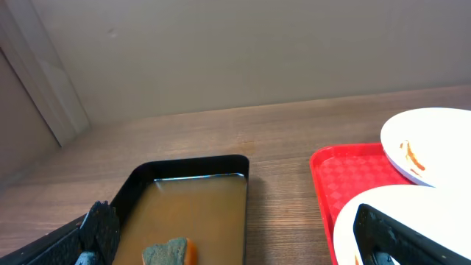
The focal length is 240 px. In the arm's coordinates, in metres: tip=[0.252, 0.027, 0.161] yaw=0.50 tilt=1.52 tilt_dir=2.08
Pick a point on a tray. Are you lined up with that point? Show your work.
Tray: pixel (352, 168)
Going straight down, the gripper lands: below the image
Offset right in the image ~ 0.149 m
Offset up in the image ~ 0.220 m
Image right, in the arm's axes = (cos(yaw), sin(yaw)) = (cos(0.50), sin(0.50)) = (0.878, 0.479)
Image up, in the arm's axes = (-sin(yaw), cos(yaw)) = (-0.479, 0.878)
Move = offset right * image right + offset up * image up = 0.149 * (0.878, 0.479) + 0.220 * (-0.479, 0.878) = (0.025, 0.265) m
Target = tip + move = (0.252, 0.027) + (0.025, 0.265) = (0.277, 0.292) m
Length of the move = sqrt(0.025**2 + 0.265**2) = 0.266 m
Lined up (within 0.02 m)? 0.266 >= 0.02, so no
